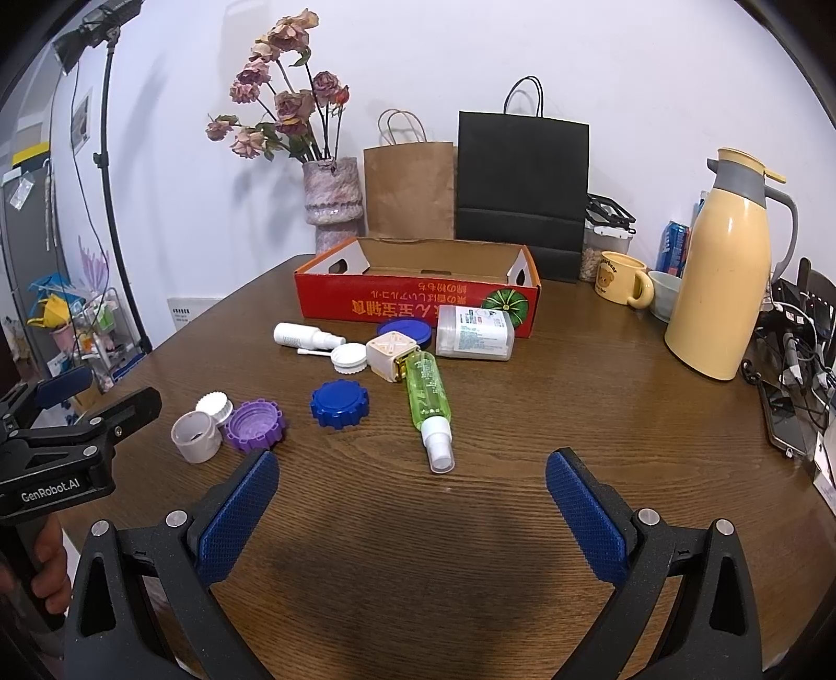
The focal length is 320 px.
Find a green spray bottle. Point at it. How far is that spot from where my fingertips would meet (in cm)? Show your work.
Where the fingertips would meet: pixel (416, 443), depth: about 12.9 cm
Green spray bottle: pixel (428, 400), depth: about 25.8 cm
Ahead = object depth - fingertip depth = 25.8 - 12.9 = 12.9 cm
Right of the fingertips: about 1.1 cm
Down from the fingertips: about 0.0 cm
Total distance = sqrt(ahead^2 + right^2 + down^2) = sqrt(12.9^2 + 1.1^2 + 0.0^2) = 12.9 cm
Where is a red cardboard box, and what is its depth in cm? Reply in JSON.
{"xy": [364, 279], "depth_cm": 39.4}
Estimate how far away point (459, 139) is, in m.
0.50
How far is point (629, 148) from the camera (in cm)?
47.7
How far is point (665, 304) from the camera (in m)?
0.42
